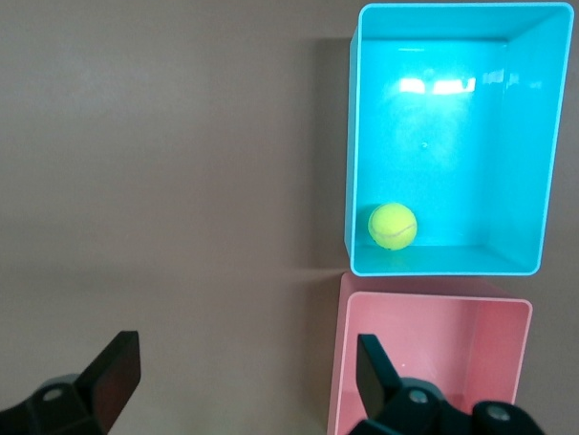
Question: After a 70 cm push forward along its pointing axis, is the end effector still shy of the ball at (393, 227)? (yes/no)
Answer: no

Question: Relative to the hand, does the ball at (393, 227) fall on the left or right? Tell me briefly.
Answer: Compared with the jaws, the ball at (393, 227) is off to the right.

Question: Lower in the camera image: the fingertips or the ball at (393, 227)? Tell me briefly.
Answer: In the camera image, the fingertips appear lower than the ball at (393, 227).

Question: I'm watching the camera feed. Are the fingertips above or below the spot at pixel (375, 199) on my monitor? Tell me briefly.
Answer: In the frame, the fingertips are below the spot at pixel (375, 199).

